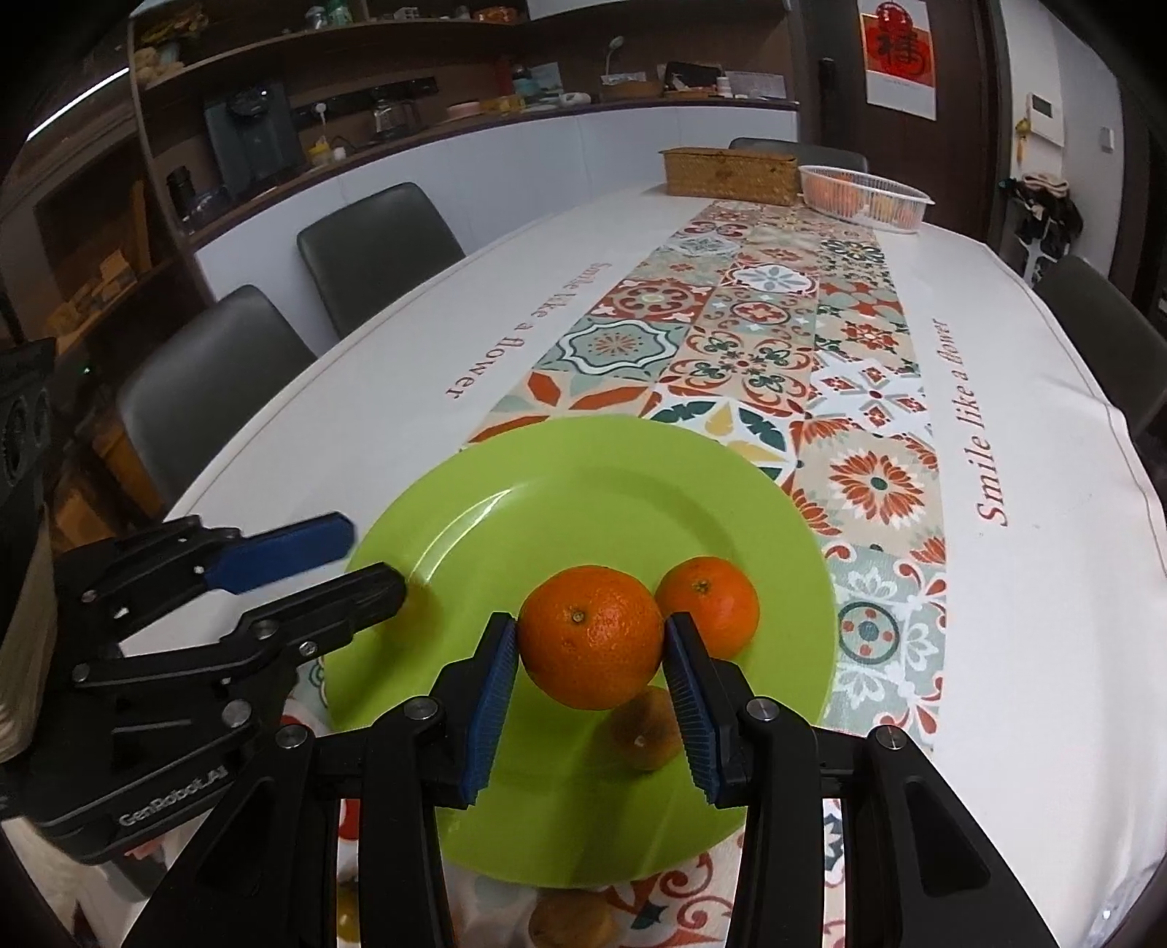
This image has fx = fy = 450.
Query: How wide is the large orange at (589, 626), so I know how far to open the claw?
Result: About 0.037 metres.
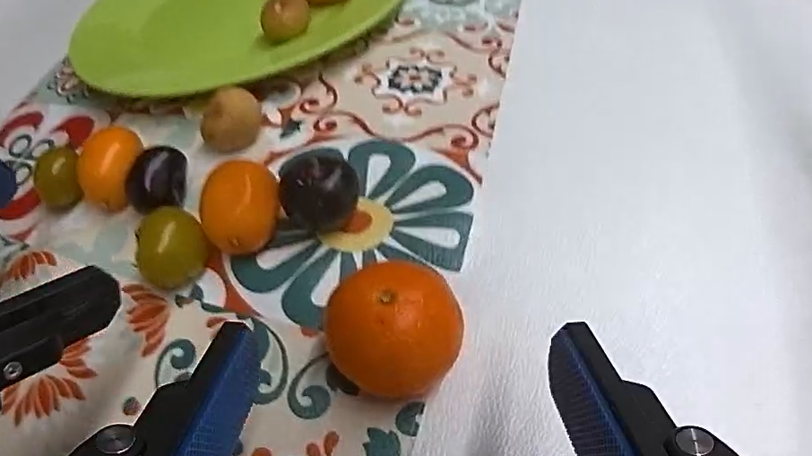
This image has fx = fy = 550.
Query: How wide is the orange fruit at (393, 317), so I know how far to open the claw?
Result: About 0.038 metres.
